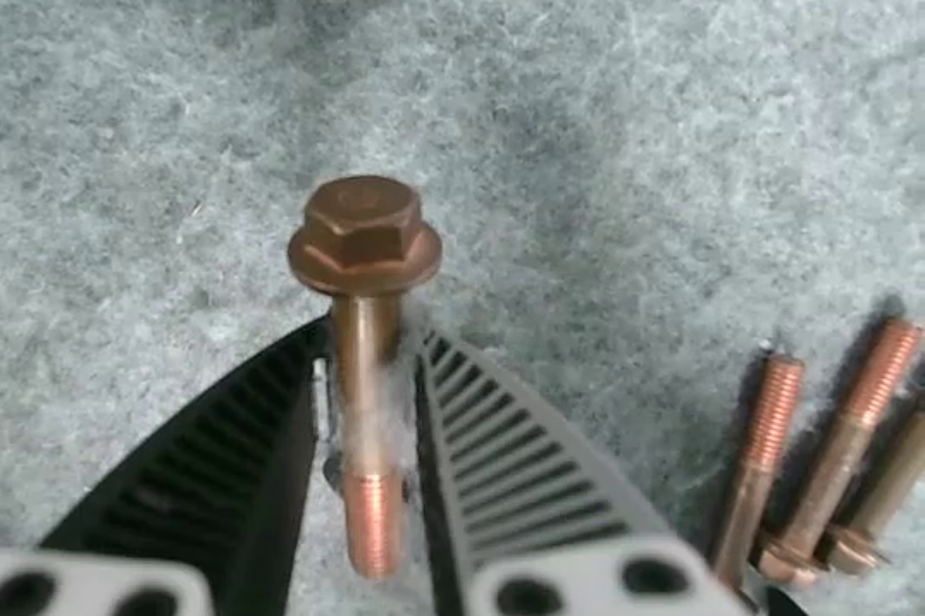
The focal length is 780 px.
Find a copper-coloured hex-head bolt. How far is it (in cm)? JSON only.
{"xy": [784, 561], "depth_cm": 19.3}
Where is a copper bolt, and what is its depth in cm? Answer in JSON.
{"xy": [777, 400], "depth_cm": 19.0}
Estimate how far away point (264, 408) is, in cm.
10.8
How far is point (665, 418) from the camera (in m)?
0.20
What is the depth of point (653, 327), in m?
0.19
